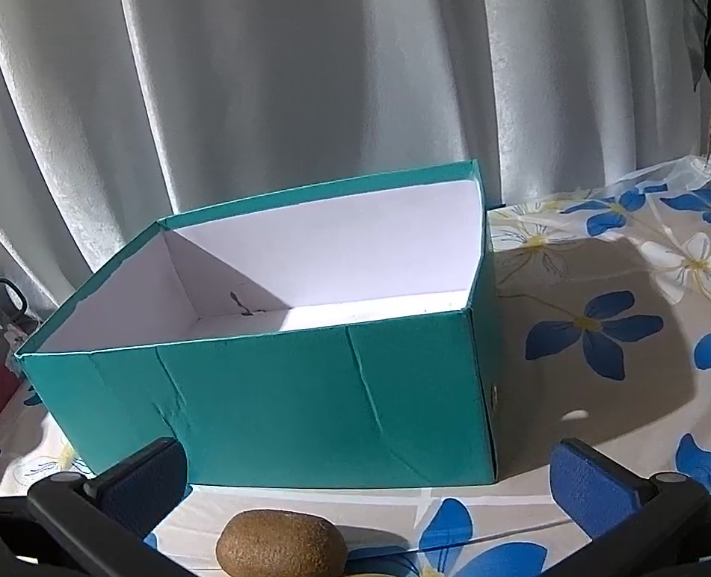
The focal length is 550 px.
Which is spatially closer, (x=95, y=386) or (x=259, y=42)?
(x=95, y=386)

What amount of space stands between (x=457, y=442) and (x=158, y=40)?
0.435m

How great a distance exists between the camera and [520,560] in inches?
9.12

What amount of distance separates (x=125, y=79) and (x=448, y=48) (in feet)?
1.049

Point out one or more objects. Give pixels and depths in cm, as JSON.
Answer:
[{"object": "kiwi", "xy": [281, 551], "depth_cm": 23.3}, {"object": "white curtain", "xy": [210, 32], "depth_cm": 47.6}, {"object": "box", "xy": [285, 398], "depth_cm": 26.8}]

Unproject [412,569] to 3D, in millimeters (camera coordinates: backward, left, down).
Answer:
(-244, -27, 135)

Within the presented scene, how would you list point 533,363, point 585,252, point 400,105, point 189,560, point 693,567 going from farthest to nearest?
point 400,105 > point 585,252 > point 533,363 > point 189,560 > point 693,567

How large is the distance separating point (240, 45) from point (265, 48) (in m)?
0.025

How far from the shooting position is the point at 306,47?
1.652 feet

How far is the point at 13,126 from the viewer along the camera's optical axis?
542 mm

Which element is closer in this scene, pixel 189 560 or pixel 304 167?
pixel 189 560

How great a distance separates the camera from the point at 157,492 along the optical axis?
0.357ft

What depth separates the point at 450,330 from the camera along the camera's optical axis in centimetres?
23.0

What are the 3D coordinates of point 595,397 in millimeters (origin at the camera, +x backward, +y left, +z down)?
(-309, -144, 65)

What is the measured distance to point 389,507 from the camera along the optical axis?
0.281 metres

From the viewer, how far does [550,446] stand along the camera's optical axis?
0.942 feet

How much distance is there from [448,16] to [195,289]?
35.4 cm

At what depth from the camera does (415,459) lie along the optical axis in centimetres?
27.3
